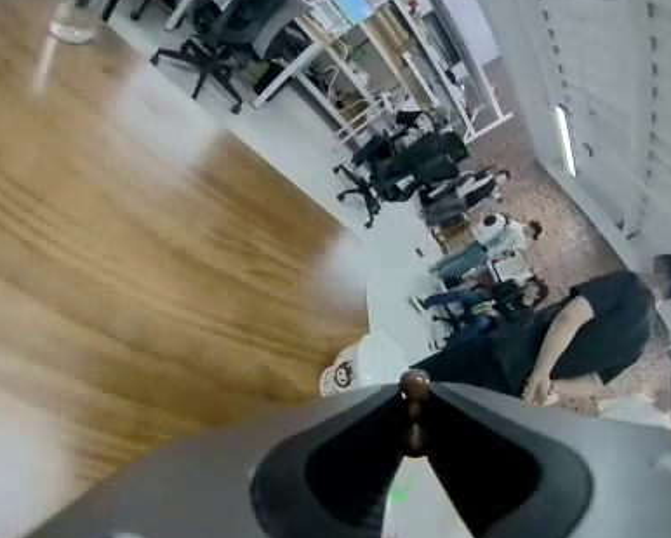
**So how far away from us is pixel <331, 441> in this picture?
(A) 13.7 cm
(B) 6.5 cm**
B

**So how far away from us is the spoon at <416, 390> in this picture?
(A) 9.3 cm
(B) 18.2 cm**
A

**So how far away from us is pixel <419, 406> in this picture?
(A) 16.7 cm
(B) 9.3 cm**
B

